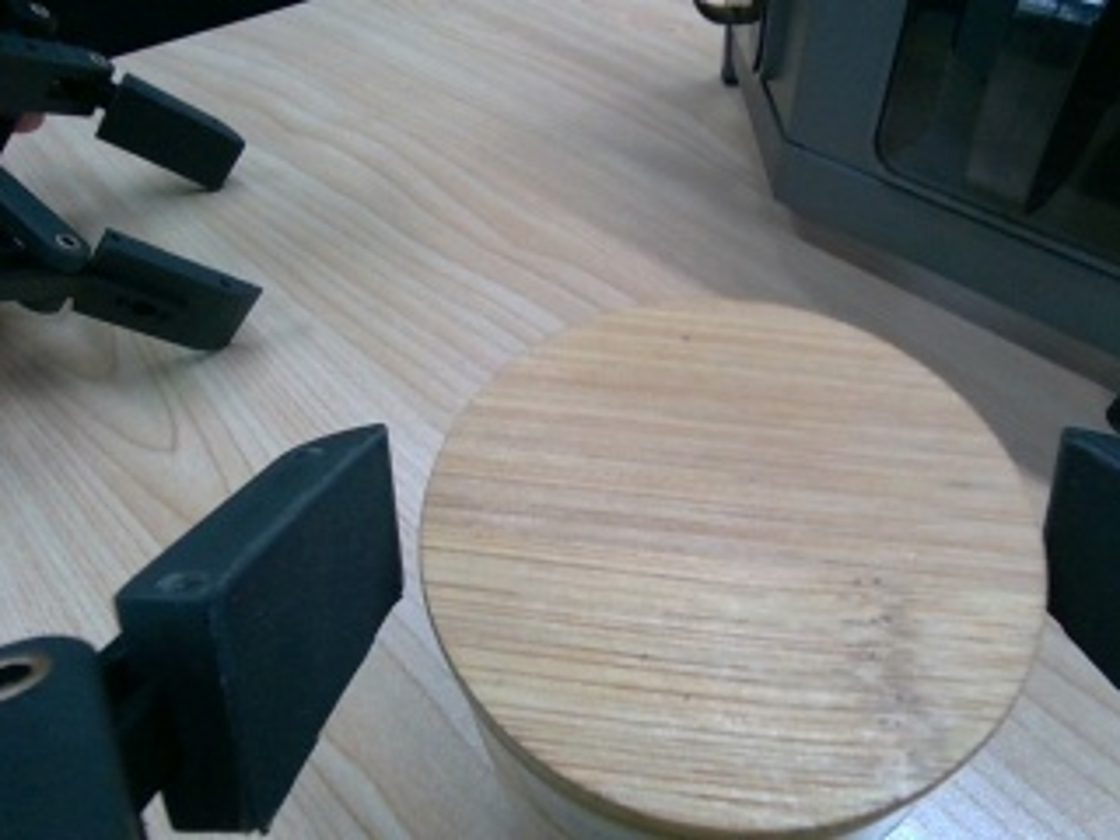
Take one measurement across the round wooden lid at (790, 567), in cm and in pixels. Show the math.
Physical span ≈ 6.4 cm
Edge pixels: (425, 567), (1044, 567)
Apparent span = 1044 - 425 = 619 px
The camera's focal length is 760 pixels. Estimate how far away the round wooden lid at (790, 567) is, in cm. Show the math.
Distance = focal length · physical span / apparent span = 760 · 6.4 / 619 = 7.9 cm
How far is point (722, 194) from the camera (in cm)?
28.2
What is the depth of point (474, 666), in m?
0.071
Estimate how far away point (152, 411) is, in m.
0.207
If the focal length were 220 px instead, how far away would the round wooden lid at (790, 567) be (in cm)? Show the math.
Distance = focal length · physical span / apparent span = 220 · 6.4 / 619 = 2.3 cm
